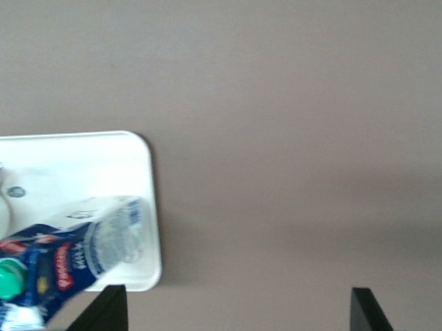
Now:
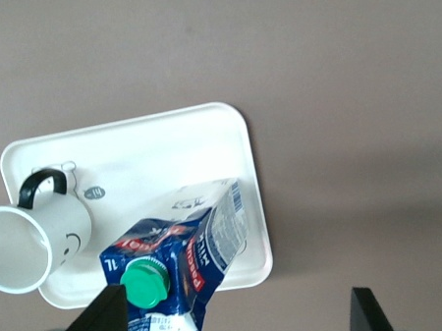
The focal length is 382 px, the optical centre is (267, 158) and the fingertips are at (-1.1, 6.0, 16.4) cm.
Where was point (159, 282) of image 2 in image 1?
[17, 279]
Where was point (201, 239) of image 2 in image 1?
[79, 247]
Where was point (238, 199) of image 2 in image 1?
[135, 215]
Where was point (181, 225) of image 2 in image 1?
[55, 234]
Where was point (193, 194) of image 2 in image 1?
[90, 207]
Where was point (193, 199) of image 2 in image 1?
[88, 212]
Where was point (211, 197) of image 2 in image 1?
[101, 212]
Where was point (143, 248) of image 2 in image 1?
[17, 249]
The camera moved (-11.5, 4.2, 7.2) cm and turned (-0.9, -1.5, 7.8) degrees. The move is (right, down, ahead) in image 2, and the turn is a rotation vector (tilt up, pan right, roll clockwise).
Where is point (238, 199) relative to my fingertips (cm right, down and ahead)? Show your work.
Same point in image 1: (135, 215)
Lens distortion: small
With the camera's turn undone = (135, 215) rotated by (0.9, 1.5, -7.8) degrees = (155, 225)
Parallax in x = 155 − 238 = -83 px
Pixels from centre = 155 − 267 = -112 px
Depth = (focal length × move right − pixels from centre × move ahead) / parallax = (382 × (-11.5) − (-112) × 7.2) / (-83) = (-4393 − (-806.4)) / (-83) = -3586.6 / (-83) = 43.2 cm
Right of the camera = (x − centre x) × depth / focal length = (238 − 267) × 43.2 / 382 = -3.3 cm
Down from the camera = (y − centre y) × depth / focal length = (199 − 158) × 43.2 / 382 = 4.6 cm
Offset = (right, down, depth) − fingertips = (-3.3, 4.6, 43.2) − (-1.1, 6.0, 16.4) = (-2.2, -1.4, 26.8) cm
Would closing now pinch that exact spot? no
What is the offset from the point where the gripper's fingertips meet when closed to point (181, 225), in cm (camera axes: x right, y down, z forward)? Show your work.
Same point in image 1: (55, 234)
Lens distortion: small
With the camera's turn undone = (55, 234) rotated by (0.9, 1.5, -7.8) degrees = (80, 254)
Parallax in x = 80 − 181 = -101 px
Pixels from centre = 80 − 267 = -187 px
Depth = (focal length × move right − pixels from centre × move ahead) / parallax = (382 × (-11.5) − (-187) × 7.2) / (-101) = (-4393 − (-1346.4)) / (-101) = -3046.6 / (-101) = 30.2 cm
Right of the camera = (x − centre x) × depth / focal length = (181 − 267) × 30.2 / 382 = -6.8 cm
Down from the camera = (y − centre y) × depth / focal length = (225 − 158) × 30.2 / 382 = 5.3 cm
Offset = (right, down, depth) − fingertips = (-6.8, 5.3, 30.2) − (-1.1, 6.0, 16.4) = (-5.7, -0.7, 13.8) cm
Would closing now pinch that exact spot? no
